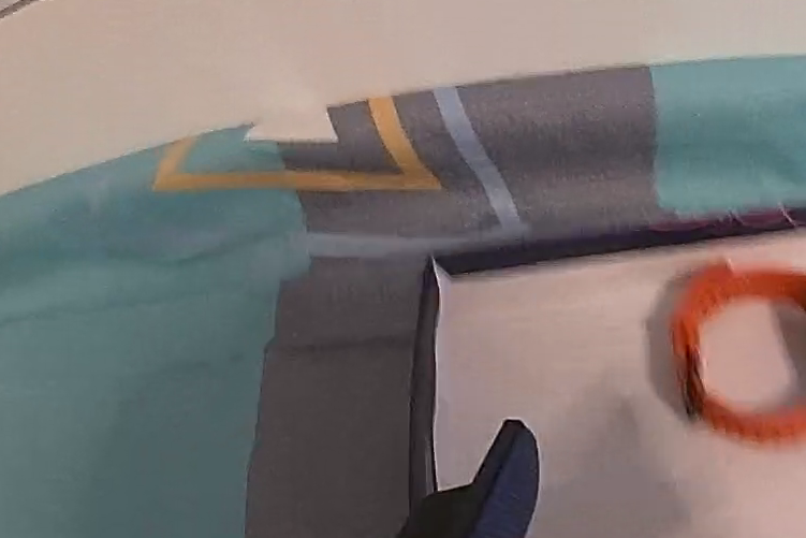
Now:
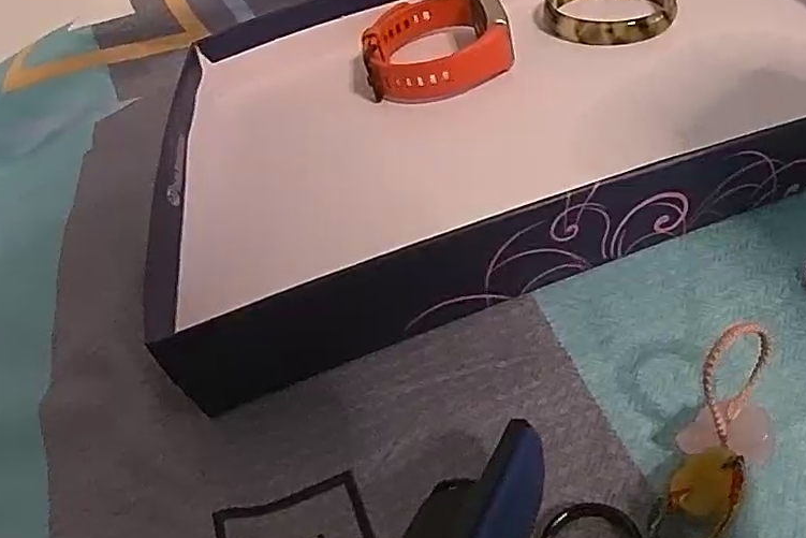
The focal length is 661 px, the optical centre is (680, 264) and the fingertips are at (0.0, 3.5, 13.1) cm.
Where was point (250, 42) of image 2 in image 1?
[509, 260]
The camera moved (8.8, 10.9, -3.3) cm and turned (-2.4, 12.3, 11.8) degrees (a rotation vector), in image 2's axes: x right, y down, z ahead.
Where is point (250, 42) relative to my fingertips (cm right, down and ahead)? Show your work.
Same point in image 1: (509, 260)
Lens distortion: too large to triangulate
Depth: about 24.0 cm
Right of the camera: about -19.4 cm
Down from the camera: about -10.0 cm
Offset = (right, down, depth) - fingertips = (-19.4, -10.0, 24.0) - (0.0, 3.5, 13.1) = (-19.4, -13.5, 10.9) cm
Between the fingers? no
